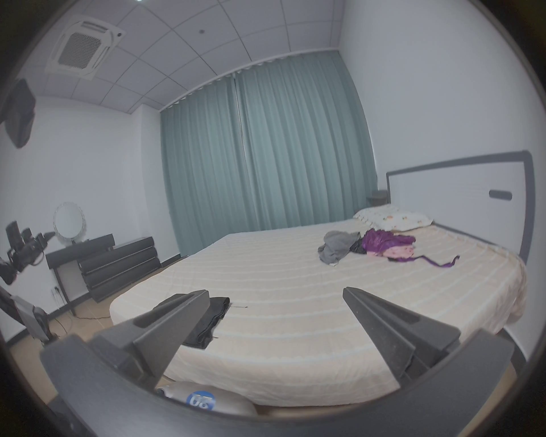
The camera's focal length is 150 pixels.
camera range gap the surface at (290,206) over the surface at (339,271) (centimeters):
131
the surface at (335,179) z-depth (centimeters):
174
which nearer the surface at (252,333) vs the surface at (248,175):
surface at (252,333)
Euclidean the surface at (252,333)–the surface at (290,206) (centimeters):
165
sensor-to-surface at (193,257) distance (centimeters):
110
